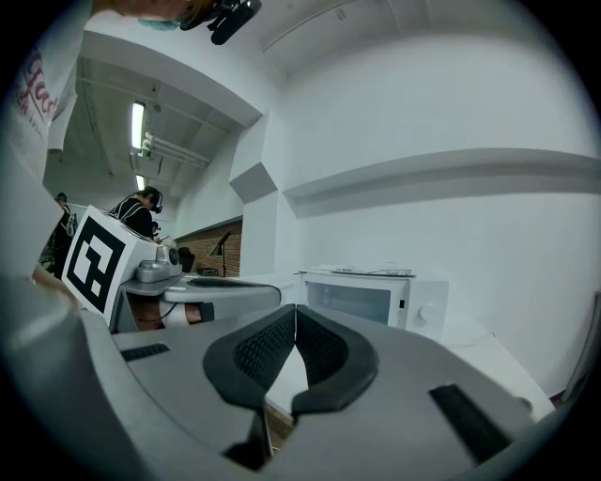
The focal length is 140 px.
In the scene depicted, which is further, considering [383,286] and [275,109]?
[275,109]

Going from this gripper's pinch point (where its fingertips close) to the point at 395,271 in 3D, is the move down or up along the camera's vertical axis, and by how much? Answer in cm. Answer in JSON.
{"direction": "down", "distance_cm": 3.8}

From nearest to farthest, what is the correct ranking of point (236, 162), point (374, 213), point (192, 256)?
point (374, 213) < point (236, 162) < point (192, 256)

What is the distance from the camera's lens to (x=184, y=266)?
6.345 feet

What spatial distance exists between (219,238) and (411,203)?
6.647ft

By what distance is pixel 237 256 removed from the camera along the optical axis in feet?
4.708

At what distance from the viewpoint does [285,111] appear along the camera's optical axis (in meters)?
0.983

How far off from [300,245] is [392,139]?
790 millimetres

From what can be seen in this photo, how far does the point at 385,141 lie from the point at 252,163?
755 mm

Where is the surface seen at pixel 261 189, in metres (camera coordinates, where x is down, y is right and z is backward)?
(-0.330, -0.265, -0.912)

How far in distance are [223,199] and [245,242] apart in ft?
2.910

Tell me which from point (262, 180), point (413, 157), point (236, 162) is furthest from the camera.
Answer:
point (236, 162)

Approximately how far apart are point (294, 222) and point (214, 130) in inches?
95.09

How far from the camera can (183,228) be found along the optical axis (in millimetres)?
2804

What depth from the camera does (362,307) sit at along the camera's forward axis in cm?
58.2

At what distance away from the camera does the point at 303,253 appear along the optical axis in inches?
36.02

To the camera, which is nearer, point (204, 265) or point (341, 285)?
point (341, 285)

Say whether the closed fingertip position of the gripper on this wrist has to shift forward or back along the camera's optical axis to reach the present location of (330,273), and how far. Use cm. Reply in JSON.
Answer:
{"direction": "forward", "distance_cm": 33.2}

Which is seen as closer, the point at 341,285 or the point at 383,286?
the point at 383,286

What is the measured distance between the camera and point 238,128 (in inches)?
66.88

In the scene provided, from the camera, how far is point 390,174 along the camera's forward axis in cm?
61.6

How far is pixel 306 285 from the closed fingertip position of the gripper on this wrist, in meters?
0.408

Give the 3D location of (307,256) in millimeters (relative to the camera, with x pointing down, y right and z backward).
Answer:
(120, 43, -896)

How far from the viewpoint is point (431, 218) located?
0.516 metres

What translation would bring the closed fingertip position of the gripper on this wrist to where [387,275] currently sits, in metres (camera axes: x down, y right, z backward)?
(0.050, 0.243, -0.239)

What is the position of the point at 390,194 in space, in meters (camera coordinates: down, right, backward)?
(-0.221, 0.458, -0.641)

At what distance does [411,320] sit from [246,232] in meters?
1.040
